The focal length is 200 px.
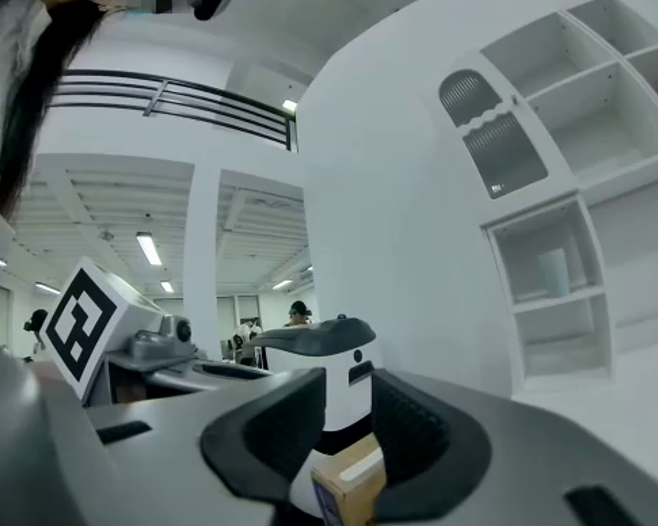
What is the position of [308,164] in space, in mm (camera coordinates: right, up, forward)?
(-207, 961, 1908)

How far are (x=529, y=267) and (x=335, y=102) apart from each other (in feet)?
6.331

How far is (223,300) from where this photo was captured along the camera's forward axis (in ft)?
21.173

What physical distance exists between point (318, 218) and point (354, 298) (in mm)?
771

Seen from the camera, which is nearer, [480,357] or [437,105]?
[437,105]

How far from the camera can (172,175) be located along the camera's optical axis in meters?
1.418

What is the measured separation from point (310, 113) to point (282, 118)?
23.37 inches

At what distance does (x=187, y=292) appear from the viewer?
115.8cm

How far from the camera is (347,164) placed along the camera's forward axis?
141.6 centimetres

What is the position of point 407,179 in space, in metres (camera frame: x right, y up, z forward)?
(0.411, 0.449, 1.003)

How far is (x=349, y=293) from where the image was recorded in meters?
1.353

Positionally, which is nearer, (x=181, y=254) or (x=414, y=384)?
(x=414, y=384)

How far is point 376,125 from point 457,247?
97.3 centimetres

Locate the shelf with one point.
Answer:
(612, 159)

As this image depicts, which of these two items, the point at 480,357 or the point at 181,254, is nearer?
the point at 480,357

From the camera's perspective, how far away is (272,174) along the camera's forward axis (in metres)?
1.809

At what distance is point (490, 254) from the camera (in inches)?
19.03

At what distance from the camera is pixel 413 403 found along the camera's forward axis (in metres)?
0.066
